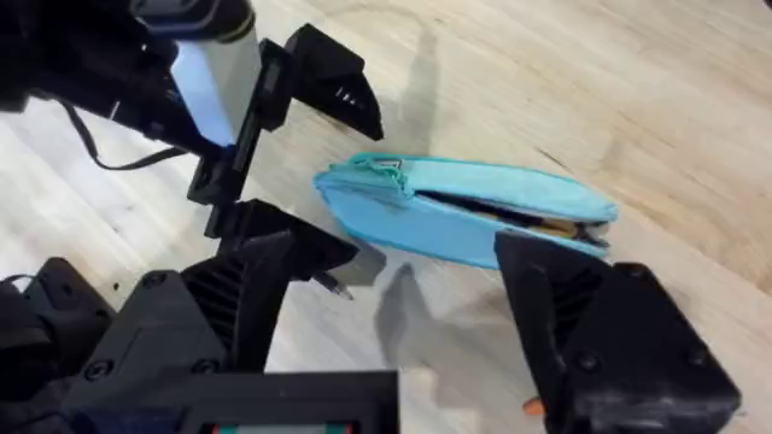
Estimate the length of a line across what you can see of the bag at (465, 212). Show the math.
True span ≈ 22.5 cm
Edge pixels: (324, 197), (600, 228)
Apparent span = sqrt((600 - 324)^2 + (228 - 197)^2) = 278 px
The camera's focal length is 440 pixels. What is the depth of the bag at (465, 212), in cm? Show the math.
Depth = focal length * true span / apparent span = 440 * 22.5 / 278 = 35.6 cm
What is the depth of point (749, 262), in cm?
34.5
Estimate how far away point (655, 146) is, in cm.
37.3
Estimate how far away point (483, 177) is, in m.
0.342
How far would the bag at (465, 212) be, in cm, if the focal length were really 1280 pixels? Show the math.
Depth = focal length * true span / apparent span = 1280 * 22.5 / 278 = 103.6 cm
